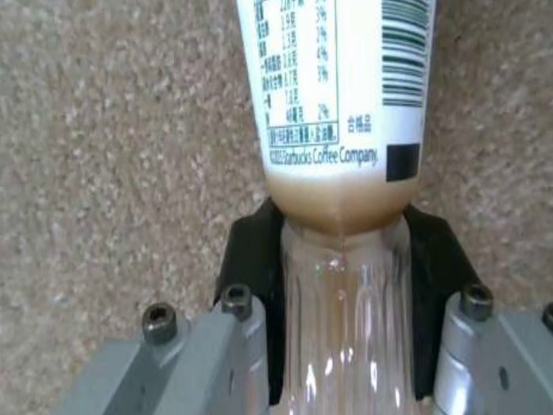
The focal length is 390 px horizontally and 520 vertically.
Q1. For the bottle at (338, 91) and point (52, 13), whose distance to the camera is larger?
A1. Point (52, 13).

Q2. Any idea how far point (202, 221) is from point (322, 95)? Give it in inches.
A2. 3.0 inches.

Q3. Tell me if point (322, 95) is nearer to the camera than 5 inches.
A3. Yes.

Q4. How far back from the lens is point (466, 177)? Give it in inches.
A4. 5.6 inches.

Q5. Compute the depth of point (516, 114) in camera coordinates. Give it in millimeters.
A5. 136 millimeters.

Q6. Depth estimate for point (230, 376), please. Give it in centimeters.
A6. 7.8 centimeters.

